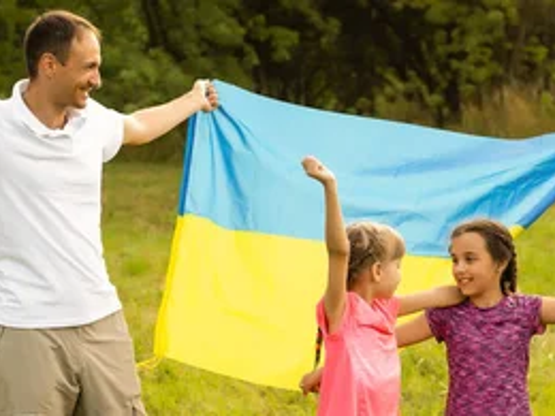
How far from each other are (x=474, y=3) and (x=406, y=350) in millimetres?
17913

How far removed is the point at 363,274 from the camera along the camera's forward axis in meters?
5.41

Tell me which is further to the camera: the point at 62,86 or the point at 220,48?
the point at 220,48

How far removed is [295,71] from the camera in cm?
2840

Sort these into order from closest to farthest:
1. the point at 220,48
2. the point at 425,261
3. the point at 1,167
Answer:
the point at 1,167 → the point at 425,261 → the point at 220,48

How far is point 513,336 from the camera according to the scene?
5498 millimetres

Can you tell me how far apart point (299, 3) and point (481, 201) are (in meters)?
20.3

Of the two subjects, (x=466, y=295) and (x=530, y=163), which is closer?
(x=466, y=295)

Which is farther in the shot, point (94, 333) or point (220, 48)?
point (220, 48)

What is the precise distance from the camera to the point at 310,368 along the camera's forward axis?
6.40 metres

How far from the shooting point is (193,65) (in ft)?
79.4

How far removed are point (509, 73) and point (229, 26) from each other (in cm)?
536

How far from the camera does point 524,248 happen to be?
13.6 meters

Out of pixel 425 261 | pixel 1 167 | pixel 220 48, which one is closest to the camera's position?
pixel 1 167

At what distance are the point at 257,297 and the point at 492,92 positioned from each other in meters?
21.1

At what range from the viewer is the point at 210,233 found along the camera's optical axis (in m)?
6.52

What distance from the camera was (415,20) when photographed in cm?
2795

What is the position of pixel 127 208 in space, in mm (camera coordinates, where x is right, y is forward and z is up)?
(-1460, 17310, 0)

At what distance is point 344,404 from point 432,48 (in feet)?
75.6

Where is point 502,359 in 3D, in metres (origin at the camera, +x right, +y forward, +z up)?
(0.70, 5.47, -0.47)

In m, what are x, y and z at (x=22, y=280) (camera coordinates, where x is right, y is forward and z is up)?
(-0.72, 5.02, -0.20)

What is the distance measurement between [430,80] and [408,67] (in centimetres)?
57

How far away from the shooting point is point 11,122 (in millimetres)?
5023
